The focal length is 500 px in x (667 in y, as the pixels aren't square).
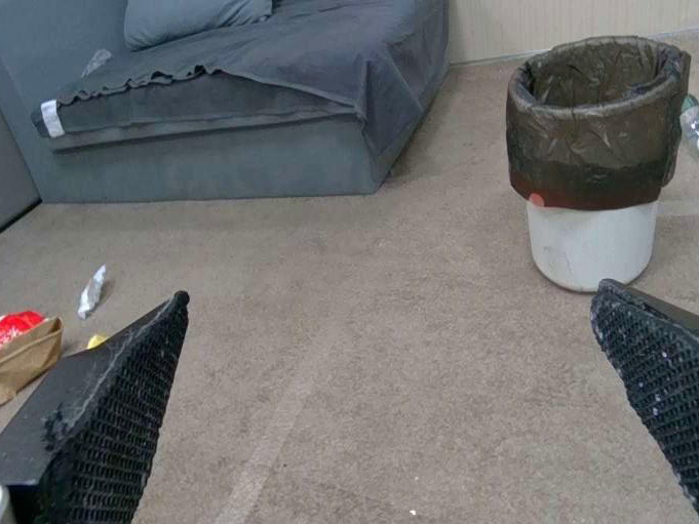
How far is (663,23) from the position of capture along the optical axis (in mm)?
1495

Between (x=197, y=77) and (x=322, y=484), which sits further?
(x=197, y=77)

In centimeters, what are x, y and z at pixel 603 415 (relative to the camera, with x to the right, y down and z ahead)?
(33.3, 15.2, 65.1)

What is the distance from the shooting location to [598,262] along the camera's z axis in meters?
0.787

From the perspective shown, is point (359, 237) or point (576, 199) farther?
point (359, 237)

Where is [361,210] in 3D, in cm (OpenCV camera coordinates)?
(3.0, -9.3, 120.6)

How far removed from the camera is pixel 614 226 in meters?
0.759

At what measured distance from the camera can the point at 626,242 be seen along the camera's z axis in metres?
0.776

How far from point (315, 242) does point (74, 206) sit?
41.58 inches

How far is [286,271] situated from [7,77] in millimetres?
1208

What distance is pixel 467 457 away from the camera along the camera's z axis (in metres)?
0.662

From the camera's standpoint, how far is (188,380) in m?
0.882

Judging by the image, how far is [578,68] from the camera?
0.861 metres

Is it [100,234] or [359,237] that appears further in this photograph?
[100,234]

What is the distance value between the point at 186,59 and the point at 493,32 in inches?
40.07

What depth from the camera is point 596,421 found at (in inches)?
25.46

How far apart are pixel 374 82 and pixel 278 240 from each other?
354 millimetres

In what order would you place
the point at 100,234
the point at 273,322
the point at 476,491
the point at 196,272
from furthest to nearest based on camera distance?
the point at 100,234, the point at 196,272, the point at 273,322, the point at 476,491

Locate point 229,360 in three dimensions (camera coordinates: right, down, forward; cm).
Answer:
(-21.4, 13.2, 89.6)

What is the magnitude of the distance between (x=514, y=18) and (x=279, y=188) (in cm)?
92.5

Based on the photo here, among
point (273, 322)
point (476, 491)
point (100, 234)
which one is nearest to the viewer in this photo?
point (476, 491)

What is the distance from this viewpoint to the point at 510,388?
72.4 centimetres

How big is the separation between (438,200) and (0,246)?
140.9 cm
